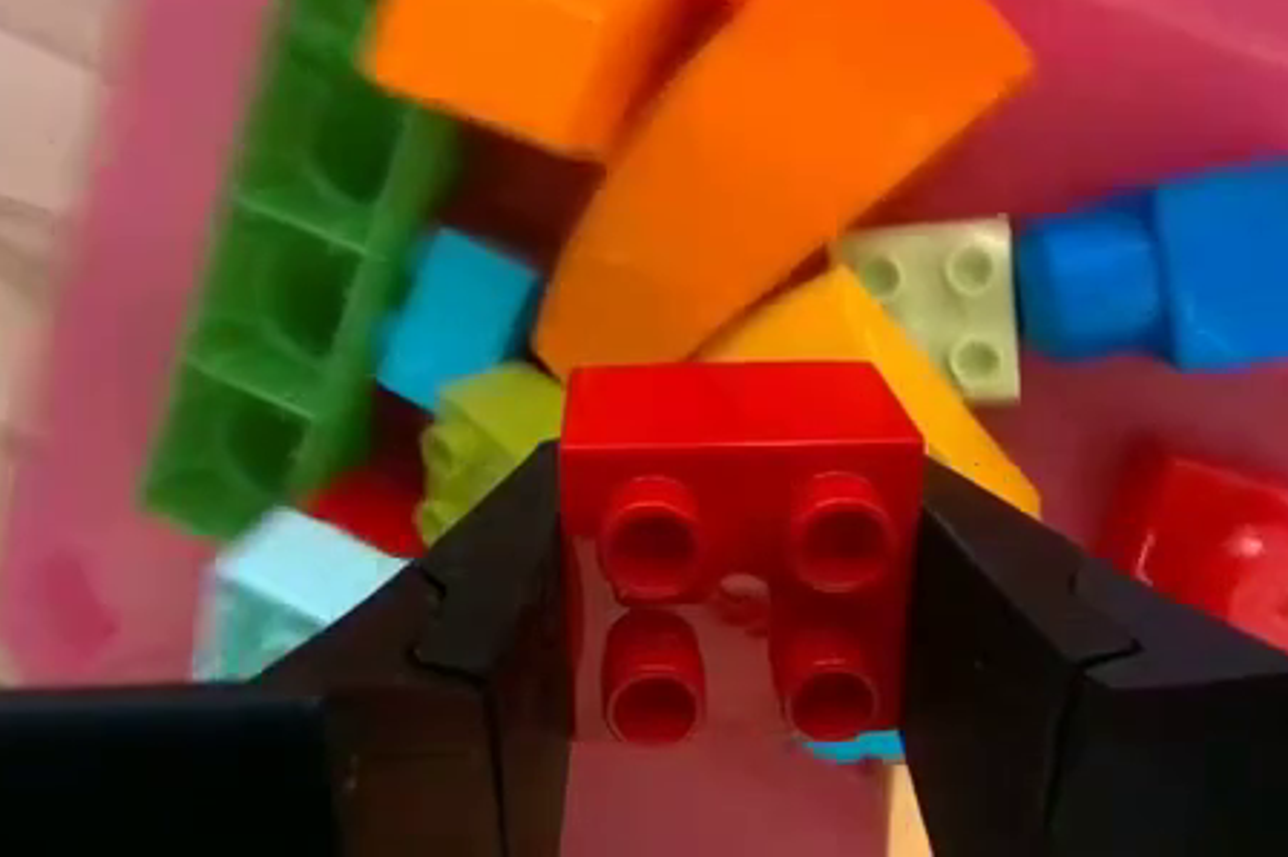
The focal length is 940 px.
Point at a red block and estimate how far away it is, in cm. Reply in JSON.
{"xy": [740, 467], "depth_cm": 8.4}
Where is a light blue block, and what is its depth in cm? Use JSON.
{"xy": [458, 329], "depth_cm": 16.8}
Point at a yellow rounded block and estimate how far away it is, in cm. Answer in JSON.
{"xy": [820, 323], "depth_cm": 15.6}
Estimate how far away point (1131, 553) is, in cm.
16.9
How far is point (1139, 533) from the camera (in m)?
0.169
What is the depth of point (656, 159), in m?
0.158
